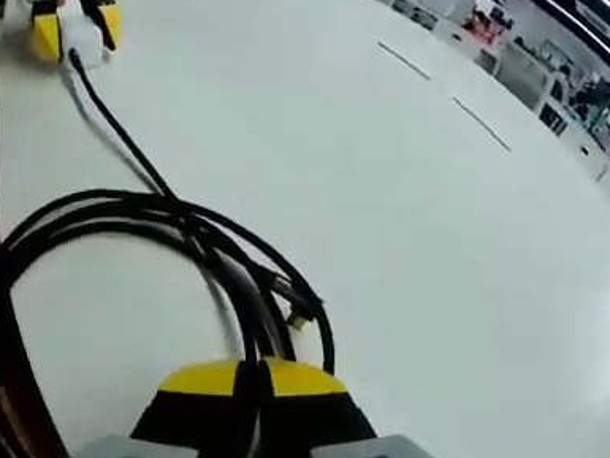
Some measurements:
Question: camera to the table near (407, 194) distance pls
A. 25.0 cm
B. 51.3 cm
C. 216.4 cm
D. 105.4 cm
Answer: A.

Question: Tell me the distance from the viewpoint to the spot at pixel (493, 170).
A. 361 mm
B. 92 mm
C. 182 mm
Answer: A.

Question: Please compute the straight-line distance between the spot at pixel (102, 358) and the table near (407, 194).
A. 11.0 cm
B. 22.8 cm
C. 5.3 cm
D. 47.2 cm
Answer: B.

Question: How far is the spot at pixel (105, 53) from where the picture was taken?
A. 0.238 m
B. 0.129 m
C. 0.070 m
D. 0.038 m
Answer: A.

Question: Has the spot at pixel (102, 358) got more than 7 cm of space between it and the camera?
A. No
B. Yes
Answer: B.

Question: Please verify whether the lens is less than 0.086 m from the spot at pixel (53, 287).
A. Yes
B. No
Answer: B.

